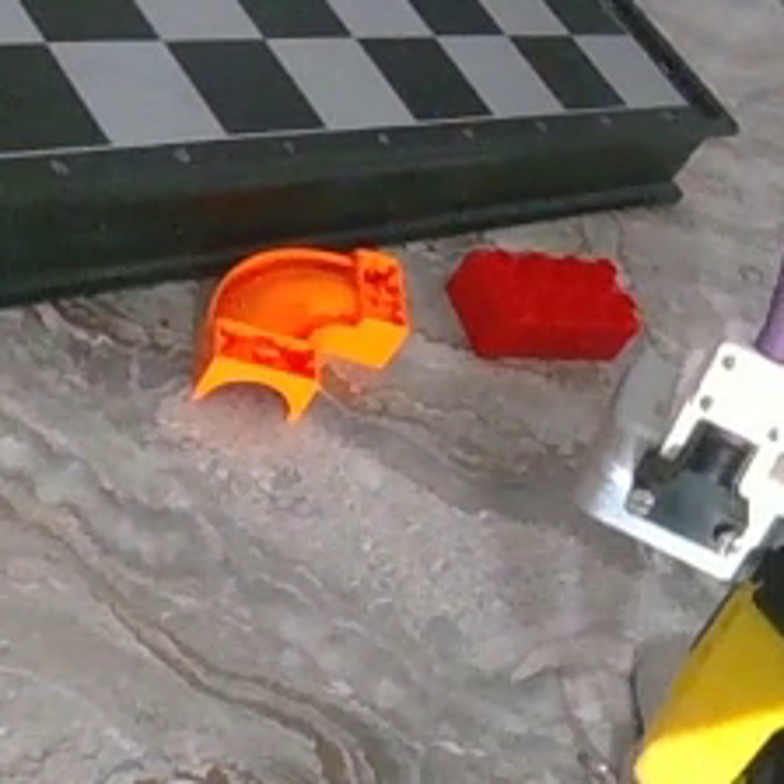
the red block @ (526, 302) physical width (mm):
35
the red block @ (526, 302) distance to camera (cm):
46.3
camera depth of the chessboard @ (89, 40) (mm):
393
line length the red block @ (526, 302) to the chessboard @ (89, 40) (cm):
16.2
